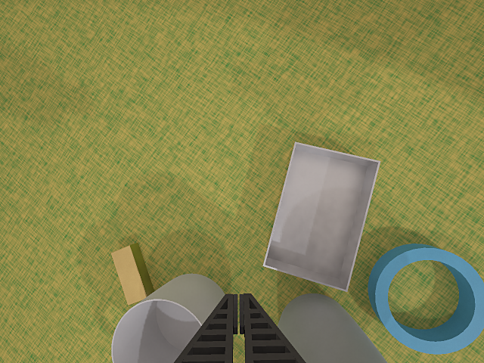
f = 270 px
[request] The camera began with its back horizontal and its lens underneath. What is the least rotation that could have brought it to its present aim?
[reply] 9 deg
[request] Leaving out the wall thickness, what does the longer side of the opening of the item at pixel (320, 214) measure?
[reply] 126mm
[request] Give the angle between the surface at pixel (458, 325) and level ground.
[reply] 90 deg
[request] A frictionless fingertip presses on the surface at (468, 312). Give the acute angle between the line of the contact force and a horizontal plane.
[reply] 0 deg
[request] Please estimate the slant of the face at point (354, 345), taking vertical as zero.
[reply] 2 deg
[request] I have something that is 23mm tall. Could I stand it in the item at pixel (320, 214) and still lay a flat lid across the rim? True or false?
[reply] True
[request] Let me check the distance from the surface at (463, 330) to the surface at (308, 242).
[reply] 159mm
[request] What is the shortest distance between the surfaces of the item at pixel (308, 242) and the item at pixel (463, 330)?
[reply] 28mm
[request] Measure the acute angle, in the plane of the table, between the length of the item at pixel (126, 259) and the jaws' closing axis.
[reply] 69 deg
